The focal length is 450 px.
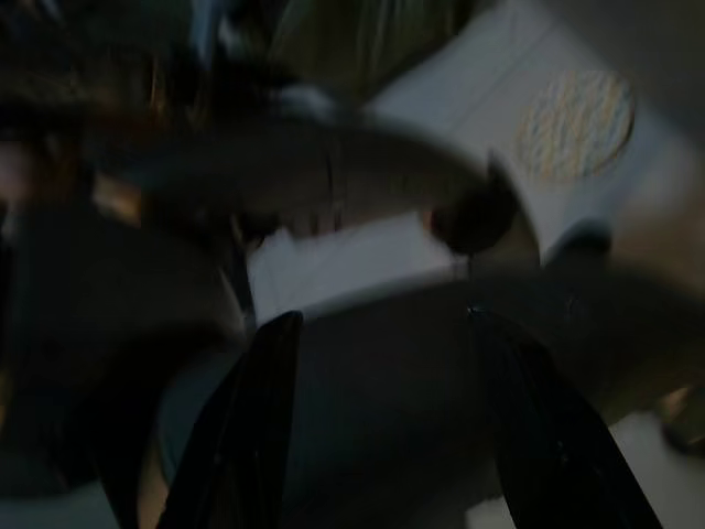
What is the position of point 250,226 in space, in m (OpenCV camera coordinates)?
(-0.070, -0.023, 0.328)

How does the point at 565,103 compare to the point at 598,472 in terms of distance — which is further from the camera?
the point at 565,103

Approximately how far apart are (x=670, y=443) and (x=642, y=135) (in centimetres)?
40.5

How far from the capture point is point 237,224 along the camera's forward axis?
12.63 inches

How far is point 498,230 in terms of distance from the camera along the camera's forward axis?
1.506 feet

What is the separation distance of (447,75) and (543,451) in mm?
888

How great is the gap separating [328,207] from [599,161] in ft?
1.64

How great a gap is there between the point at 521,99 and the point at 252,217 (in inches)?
23.94

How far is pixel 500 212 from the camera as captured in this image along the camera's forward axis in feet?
1.48

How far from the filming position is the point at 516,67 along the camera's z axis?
2.519 ft

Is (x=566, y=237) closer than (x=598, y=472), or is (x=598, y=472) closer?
(x=598, y=472)

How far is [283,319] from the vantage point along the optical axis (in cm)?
10.5

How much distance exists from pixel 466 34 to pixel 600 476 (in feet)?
3.02

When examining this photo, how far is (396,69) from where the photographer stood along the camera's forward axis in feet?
2.85

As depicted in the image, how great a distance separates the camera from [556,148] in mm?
693

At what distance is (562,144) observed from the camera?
2.256 ft

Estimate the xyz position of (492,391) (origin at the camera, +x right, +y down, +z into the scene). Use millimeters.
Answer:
(32, 29, 95)

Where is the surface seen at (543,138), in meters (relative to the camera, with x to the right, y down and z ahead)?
(0.318, -0.191, 0.711)

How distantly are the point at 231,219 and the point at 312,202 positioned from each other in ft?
0.20

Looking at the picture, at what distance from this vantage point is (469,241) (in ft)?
1.52
